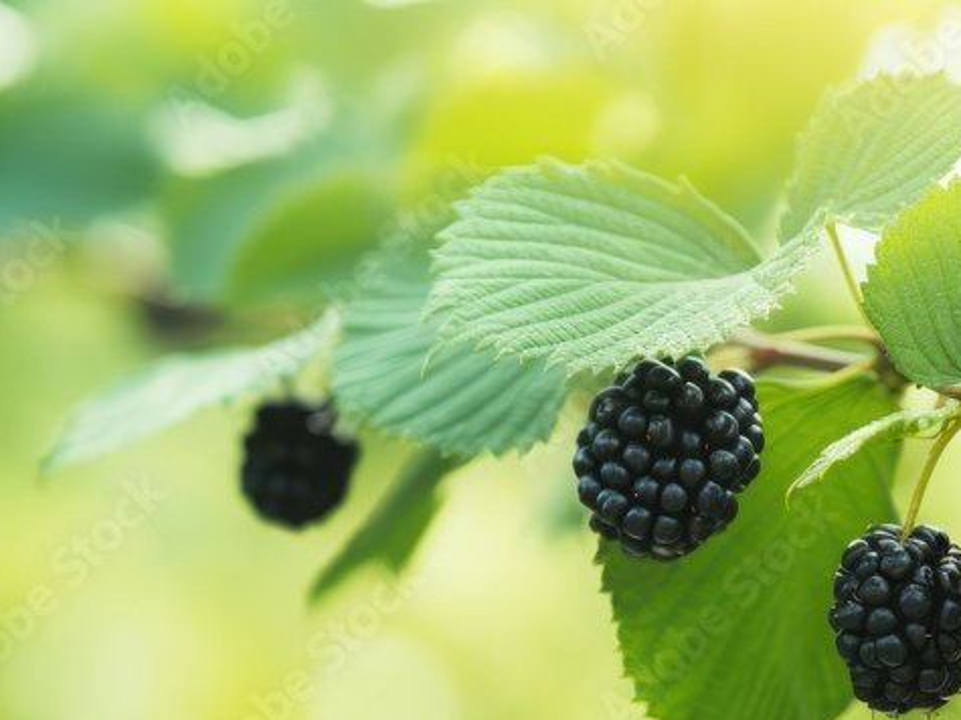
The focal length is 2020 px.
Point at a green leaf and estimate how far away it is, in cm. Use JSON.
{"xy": [599, 270], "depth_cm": 23.5}
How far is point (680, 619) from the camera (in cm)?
25.5
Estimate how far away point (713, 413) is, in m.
0.24
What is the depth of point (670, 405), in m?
0.24
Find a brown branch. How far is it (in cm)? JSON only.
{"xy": [840, 361], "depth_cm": 27.3}
